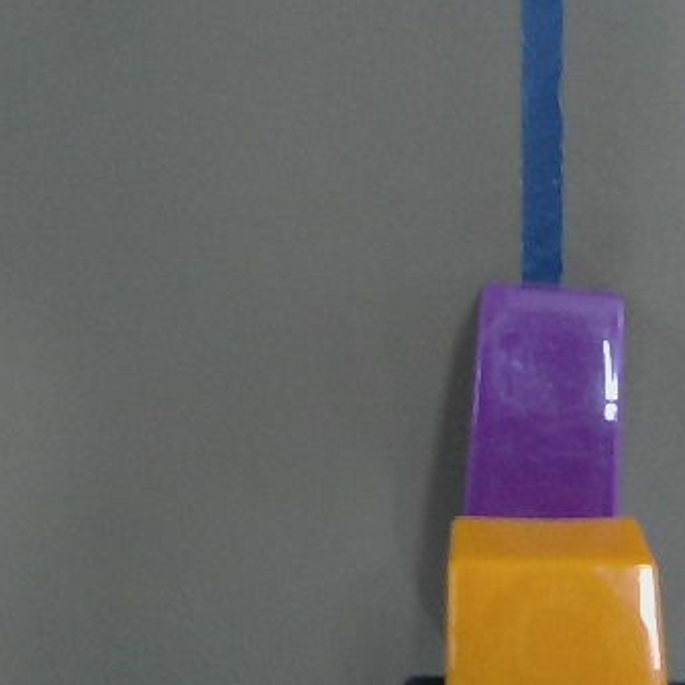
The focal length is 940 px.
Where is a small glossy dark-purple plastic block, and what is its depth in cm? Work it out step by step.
Position in the image: (549, 400)
Edges: (474, 399), (620, 405)
Size in pixels = √((620 - 474)² + (405 - 399)²) = 146 px
Real size ≈ 3.0 cm
Depth = focal length · real size / size in pixels = 940 · 3.0 / 146 = 19.3 cm
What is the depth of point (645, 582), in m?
0.142
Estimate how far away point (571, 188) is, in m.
0.224
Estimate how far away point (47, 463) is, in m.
0.231
